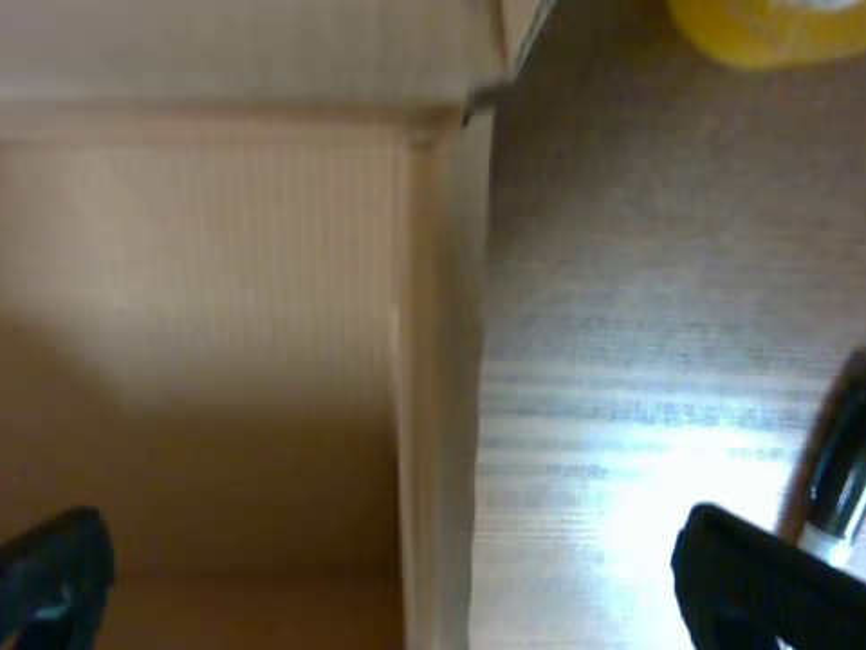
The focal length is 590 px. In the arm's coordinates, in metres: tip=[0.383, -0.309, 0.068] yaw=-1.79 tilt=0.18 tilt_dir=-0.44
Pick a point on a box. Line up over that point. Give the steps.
Box: at (156, 188)
Spot straight below the gripper: (392, 373)
Error right in the picture ≈ -0.060 m
Error up in the picture ≈ 0.051 m
Picture right, in the arm's axes = (cos(yaw), sin(yaw)) = (cos(-1.79), sin(-1.79)) = (-0.217, -0.976)
Picture up, in the arm's axes = (-sin(yaw), cos(yaw)) = (0.976, -0.217)
Move = error right × picture right + error up × picture up = -0.060 × (-0.217, -0.976) + 0.051 × (0.976, -0.217) = (0.063, 0.047) m
New position = tip + move = (0.383, -0.309) + (0.063, 0.047) = (0.446, -0.262) m
Distance to move = √(0.063² + 0.047²) = 0.079 m
Lined up before the move (within 0.02 m)? 0.079 ≥ 0.02, so no
